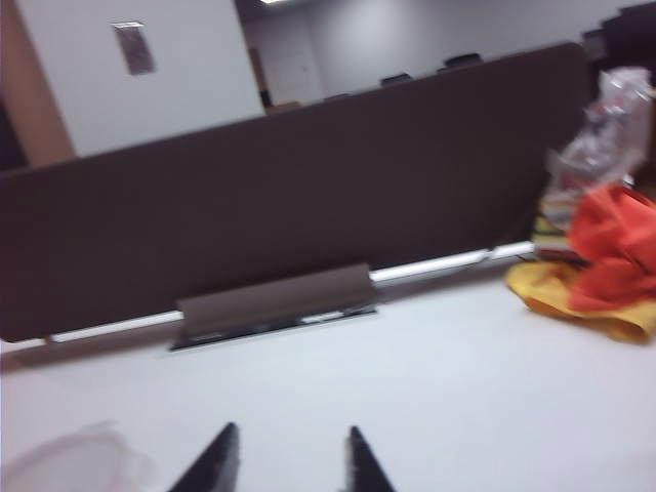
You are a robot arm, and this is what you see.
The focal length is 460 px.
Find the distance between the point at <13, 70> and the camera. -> 2169 mm, roughly.
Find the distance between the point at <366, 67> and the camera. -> 3862 mm, roughly.
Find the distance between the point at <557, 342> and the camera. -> 559 mm, roughly.
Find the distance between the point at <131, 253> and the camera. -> 852 mm, roughly.
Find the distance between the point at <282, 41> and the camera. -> 3827 mm, roughly.
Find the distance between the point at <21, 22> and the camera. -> 2100 mm, roughly.
